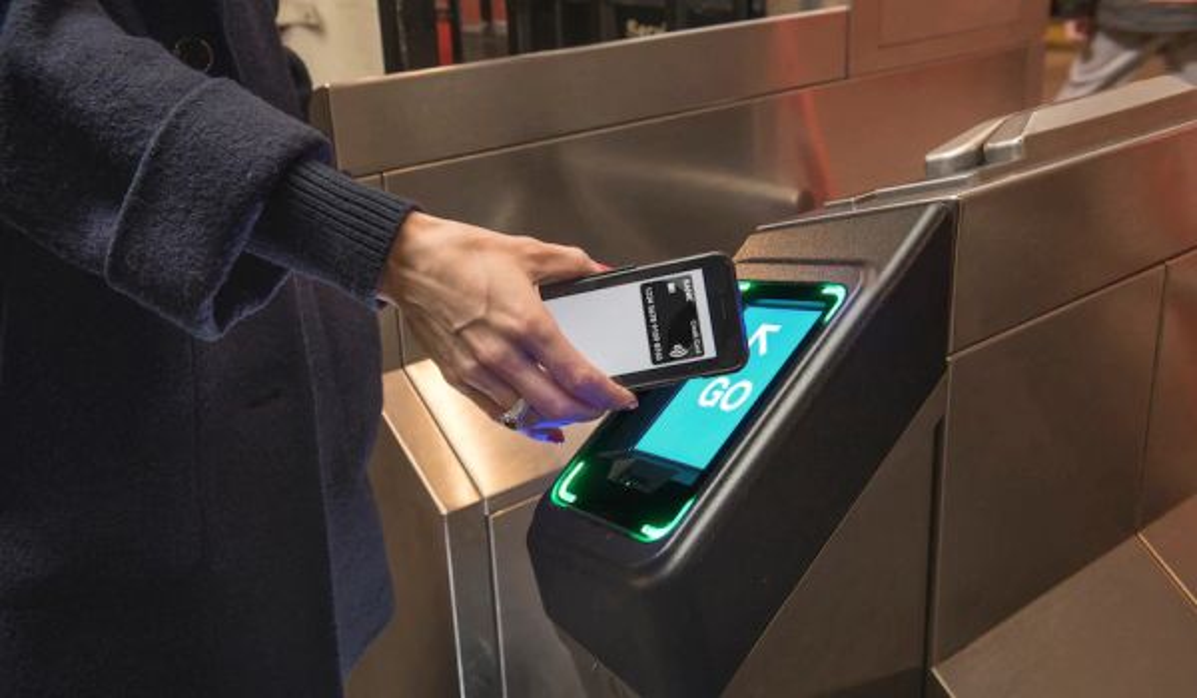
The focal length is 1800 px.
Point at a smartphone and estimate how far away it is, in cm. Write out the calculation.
Position in the image: (655, 320)
Endpoints: (549, 312), (743, 322)
Size in the image = √((743 − 549)² + (322 − 312)²) = 194 px
True size ≈ 11.7 cm
Depth = focal length × true size / size in the image = 1800 × 11.7 / 194 = 108.6 cm
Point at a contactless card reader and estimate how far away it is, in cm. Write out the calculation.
Position in the image: (691, 419)
Endpoints: (591, 517), (838, 284)
Size in the image = √((838 − 591)² + (517 − 284)²) = 340 px
True size ≈ 23.0 cm
Depth = focal length × true size / size in the image = 1800 × 23.0 / 340 = 121.8 cm
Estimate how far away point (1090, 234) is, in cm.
130.9
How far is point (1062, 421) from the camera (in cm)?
134.4
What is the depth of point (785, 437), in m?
1.157
